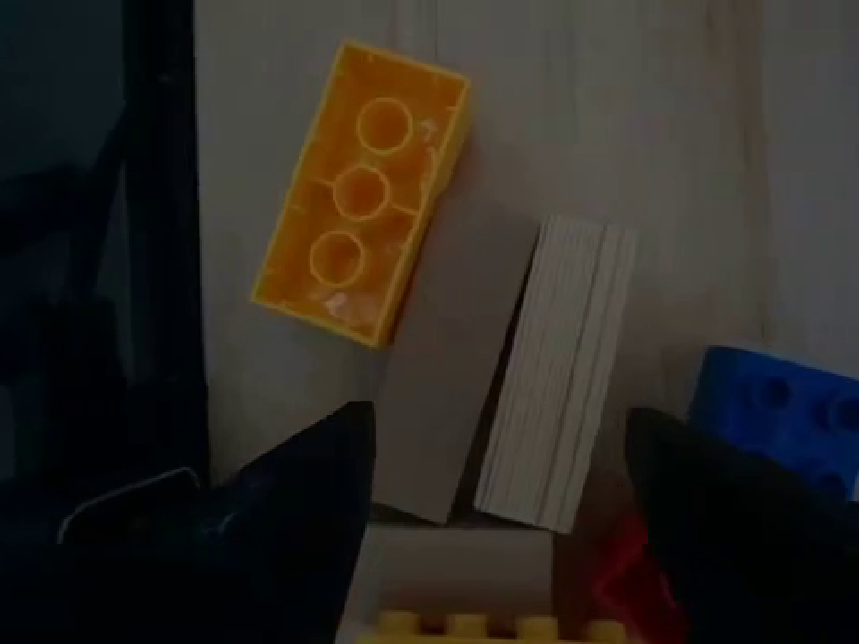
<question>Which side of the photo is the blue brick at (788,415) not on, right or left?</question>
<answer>left</answer>
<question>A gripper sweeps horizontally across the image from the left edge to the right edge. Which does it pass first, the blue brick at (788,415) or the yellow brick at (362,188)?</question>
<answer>the yellow brick</answer>
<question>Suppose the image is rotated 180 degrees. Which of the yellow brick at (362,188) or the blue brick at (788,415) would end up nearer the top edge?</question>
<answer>the blue brick</answer>
